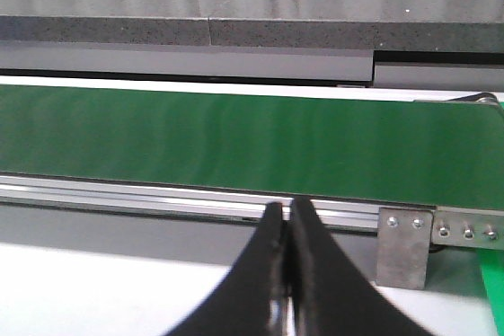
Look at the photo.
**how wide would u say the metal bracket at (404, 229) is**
approximately 3.2 cm

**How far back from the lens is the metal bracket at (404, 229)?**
approximately 29.3 cm

